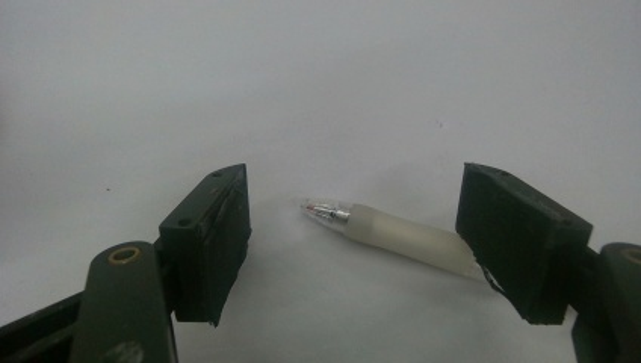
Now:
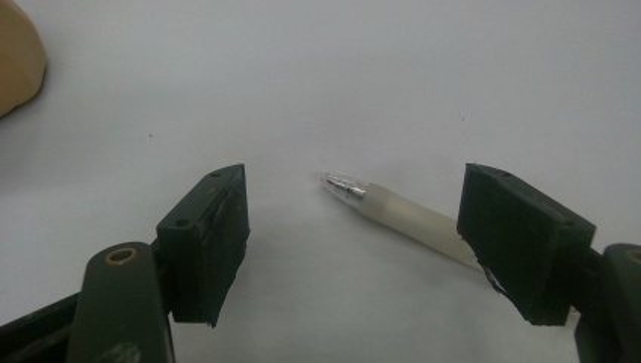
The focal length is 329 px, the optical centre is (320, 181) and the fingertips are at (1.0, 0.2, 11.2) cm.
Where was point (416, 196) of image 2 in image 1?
[404, 209]
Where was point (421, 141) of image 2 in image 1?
[402, 150]
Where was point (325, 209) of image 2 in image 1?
[309, 235]
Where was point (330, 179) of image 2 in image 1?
[310, 205]
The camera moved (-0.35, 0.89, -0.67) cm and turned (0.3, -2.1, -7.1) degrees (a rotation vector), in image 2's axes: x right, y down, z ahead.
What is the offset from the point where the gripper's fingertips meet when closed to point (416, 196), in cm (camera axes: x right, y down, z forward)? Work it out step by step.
Same point in image 1: (404, 209)
Lens distortion: small
Without the rotation = (404, 209) rotated by (-0.3, 2.1, 7.1) degrees = (413, 222)
Parallax in y = 222 − 196 = 26 px
Pixels from centre = 222 − 181 = 41 px
Depth = (focal length × move down − pixels from centre × move ahead) / parallax = (329 × 0.89 − 41 × (-0.67)) / 26 = (292.81 − (-27.47)) / 26 = 320.28 / 26 = 12.3 cm
Right of the camera = (x − centre x) × depth / focal length = (416 − 320) × 12.3 / 329 = 3.6 cm
Down from the camera = (y − centre y) × depth / focal length = (196 − 181) × 12.3 / 329 = 0.6 cm
Offset = (right, down, depth) − fingertips = (3.6, 0.6, 12.3) − (1.0, 0.2, 11.2) = (2.6, 0.4, 1.1) cm
Between the fingers? maybe
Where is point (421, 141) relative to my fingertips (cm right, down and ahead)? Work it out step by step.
Same point in image 1: (402, 150)
Lens distortion: small
Without the rotation = (402, 150) rotated by (-0.3, 2.1, 7.1) degrees = (418, 163)
Parallax in y = 163 − 141 = 22 px
Pixels from centre = 163 − 181 = -18 px
Depth = (focal length × move down − pixels from centre × move ahead) / parallax = (329 × 0.89 − (-18) × (-0.67)) / 22 = (292.81 − 12.06) / 22 = 280.75 / 22 = 12.8 cm
Right of the camera = (x − centre x) × depth / focal length = (421 − 320) × 12.8 / 329 = 3.9 cm
Down from the camera = (y − centre y) × depth / focal length = (141 − 181) × 12.8 / 329 = -1.6 cm
Offset = (right, down, depth) − fingertips = (3.9, -1.6, 12.8) − (1.0, 0.2, 11.2) = (2.9, -1.8, 1.6) cm
Between the fingers? no
